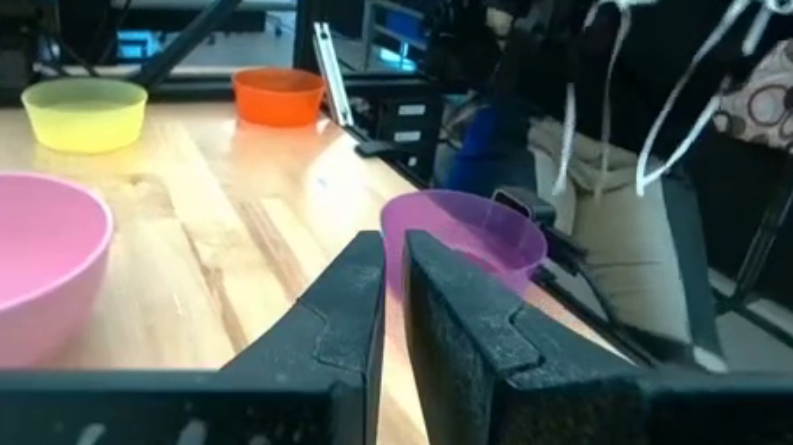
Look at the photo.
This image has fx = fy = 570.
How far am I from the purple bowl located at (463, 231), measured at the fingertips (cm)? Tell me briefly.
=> 35.6 centimetres in a straight line.
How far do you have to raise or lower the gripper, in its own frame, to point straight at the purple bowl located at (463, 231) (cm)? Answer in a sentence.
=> It's 14.9 centimetres down in the gripper's frame.
